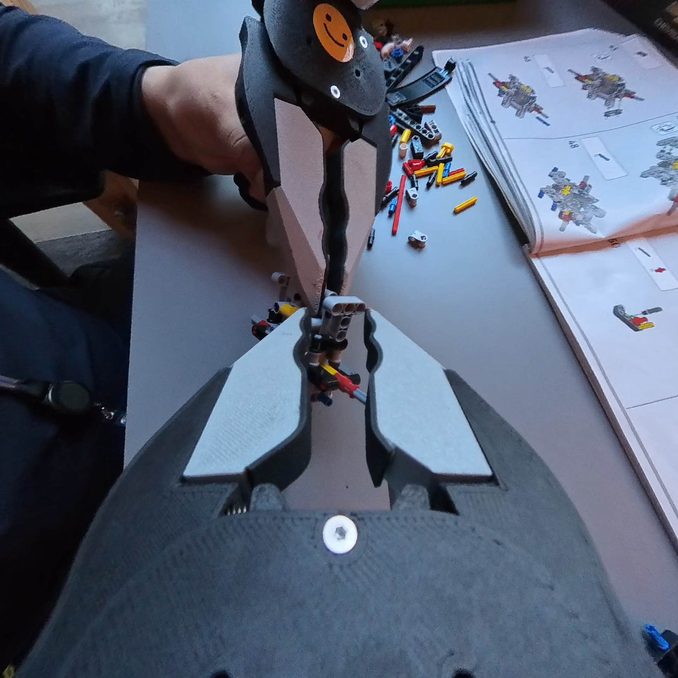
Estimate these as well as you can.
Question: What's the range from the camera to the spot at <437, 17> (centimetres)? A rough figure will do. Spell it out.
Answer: Thirty-four centimetres.

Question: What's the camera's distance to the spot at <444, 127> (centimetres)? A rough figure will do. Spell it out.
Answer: Twenty-nine centimetres.

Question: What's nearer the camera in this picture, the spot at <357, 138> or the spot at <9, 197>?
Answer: The spot at <357, 138>.

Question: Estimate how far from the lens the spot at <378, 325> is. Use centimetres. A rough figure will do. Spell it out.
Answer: Twelve centimetres.

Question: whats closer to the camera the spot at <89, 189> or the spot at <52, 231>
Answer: The spot at <89, 189>.

